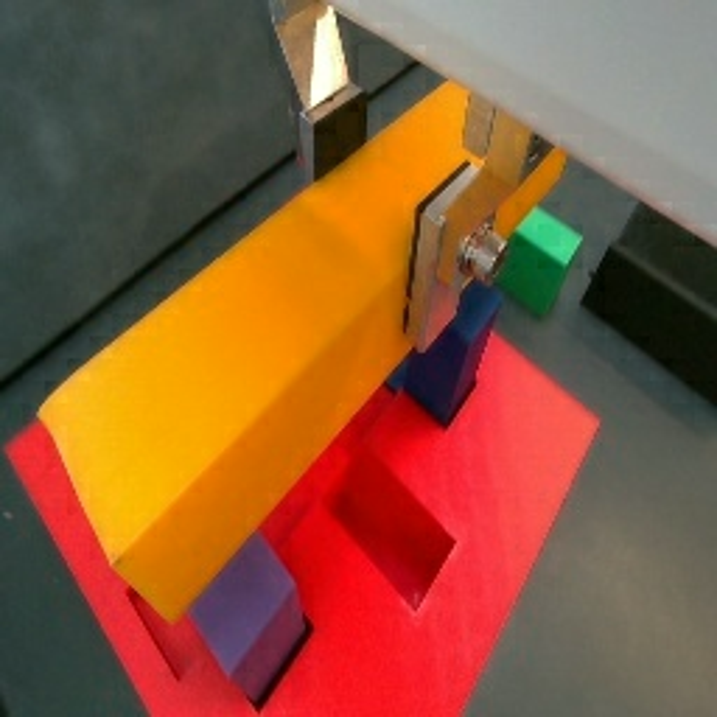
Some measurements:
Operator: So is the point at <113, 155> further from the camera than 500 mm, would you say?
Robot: No
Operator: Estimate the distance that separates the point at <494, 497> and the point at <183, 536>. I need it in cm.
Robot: 17.3
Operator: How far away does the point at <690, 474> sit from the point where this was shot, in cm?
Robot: 29.2
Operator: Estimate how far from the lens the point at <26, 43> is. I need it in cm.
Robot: 30.1
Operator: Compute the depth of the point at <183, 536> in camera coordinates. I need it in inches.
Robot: 3.7
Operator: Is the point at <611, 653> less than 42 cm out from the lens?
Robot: Yes
